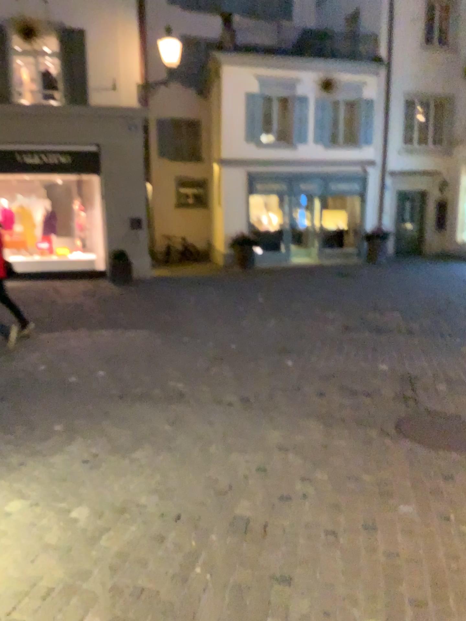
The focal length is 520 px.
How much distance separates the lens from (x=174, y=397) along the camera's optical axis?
16.1 ft

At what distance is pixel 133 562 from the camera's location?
2.53 m

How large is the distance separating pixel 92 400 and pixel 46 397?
0.48 m

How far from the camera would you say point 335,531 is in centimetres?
279

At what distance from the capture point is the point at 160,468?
3500 mm

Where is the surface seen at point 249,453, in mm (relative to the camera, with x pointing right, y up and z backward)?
(128, -1071, -3723)

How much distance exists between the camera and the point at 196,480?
131 inches

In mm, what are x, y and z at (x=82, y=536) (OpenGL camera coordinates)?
(-799, -1243, -2787)

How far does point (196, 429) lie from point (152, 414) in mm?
513

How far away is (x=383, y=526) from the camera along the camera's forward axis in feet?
9.37

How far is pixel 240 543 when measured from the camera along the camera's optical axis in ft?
8.78

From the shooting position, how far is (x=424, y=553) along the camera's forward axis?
104 inches

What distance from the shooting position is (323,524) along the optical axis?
285cm

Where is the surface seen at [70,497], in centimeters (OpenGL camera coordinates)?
(-99, -118, -318)

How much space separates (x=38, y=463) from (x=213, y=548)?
1.62 m
